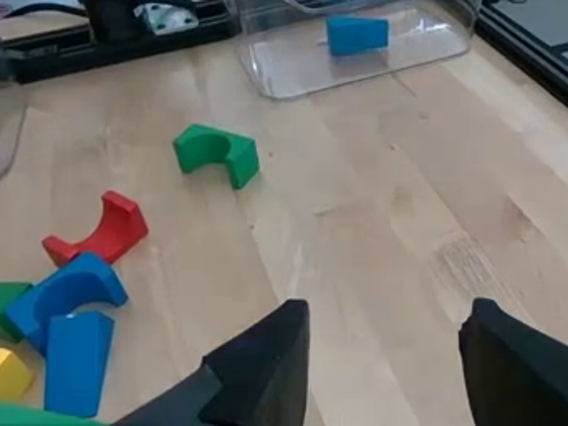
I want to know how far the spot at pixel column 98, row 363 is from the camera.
320 millimetres
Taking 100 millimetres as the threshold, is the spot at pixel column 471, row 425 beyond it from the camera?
Yes
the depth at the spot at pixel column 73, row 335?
324 millimetres
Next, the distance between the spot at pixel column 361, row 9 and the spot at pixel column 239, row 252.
243 millimetres
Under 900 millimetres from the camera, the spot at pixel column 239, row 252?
Yes
